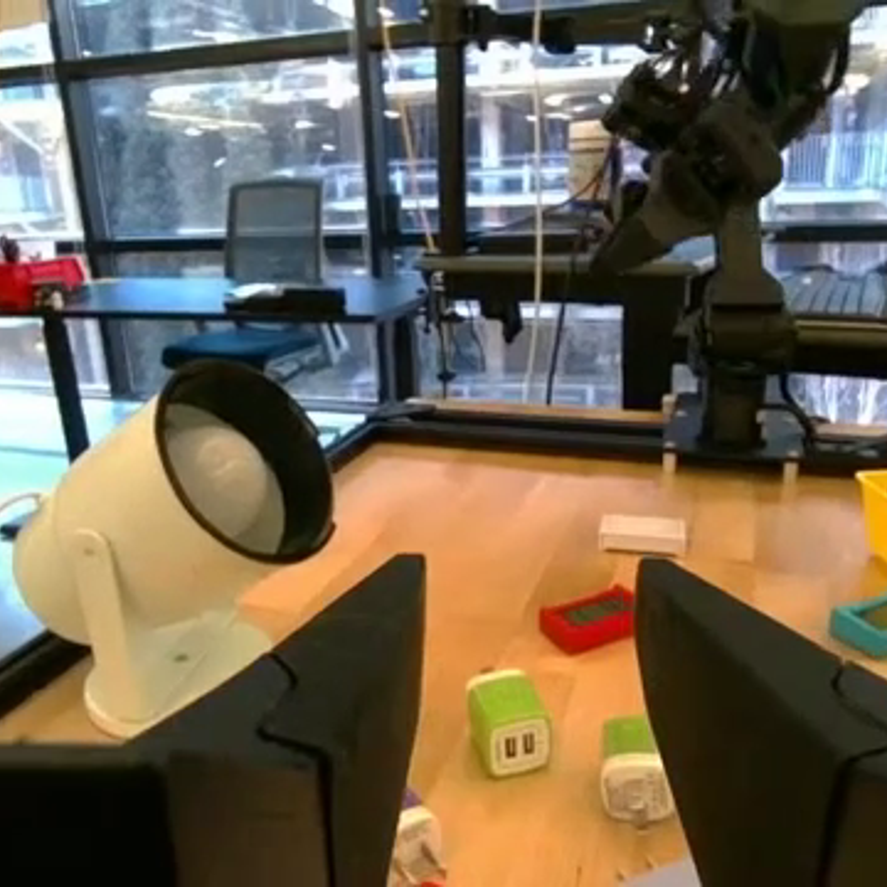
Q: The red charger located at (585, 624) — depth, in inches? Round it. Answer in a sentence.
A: The camera is 19 in from the red charger located at (585, 624).
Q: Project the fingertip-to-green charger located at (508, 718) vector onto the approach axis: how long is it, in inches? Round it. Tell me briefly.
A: 8 in ahead.
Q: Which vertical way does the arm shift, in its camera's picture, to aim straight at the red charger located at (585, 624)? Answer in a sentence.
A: Move down in the image.
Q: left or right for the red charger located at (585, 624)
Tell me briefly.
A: Right for the red charger located at (585, 624).
